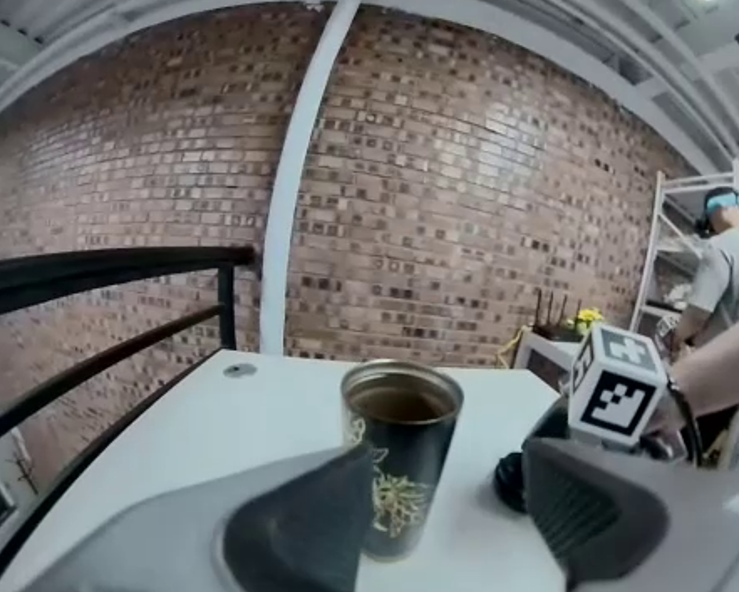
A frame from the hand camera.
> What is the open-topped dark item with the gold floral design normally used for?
Holding drinks
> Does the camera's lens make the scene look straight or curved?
Curved, like a fisheye view
> At what distance from the camera does the surface at x=473, y=428 appear, in inches? Format: JSON
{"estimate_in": 14.1}
> The surface at x=610, y=188 is how far from the cup near x=399, y=456, in inches? Format: JSON
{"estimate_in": 70.9}
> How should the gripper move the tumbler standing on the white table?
Grip its sides gently and keep it upright
> Farther one, the cup near x=399, y=456 or the surface at x=632, y=284? Format: JSON
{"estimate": "surface at x=632, y=284"}
